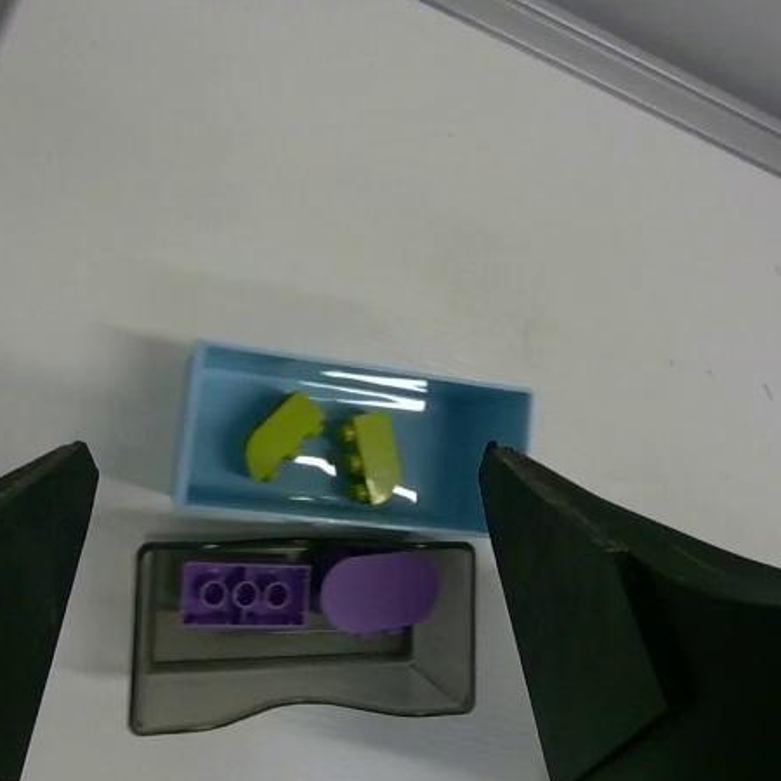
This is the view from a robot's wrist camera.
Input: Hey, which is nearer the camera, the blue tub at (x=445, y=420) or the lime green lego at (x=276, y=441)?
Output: The lime green lego
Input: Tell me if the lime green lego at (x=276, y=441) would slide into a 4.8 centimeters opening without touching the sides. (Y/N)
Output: Y
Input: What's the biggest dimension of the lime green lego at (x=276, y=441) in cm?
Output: About 4.6 centimeters
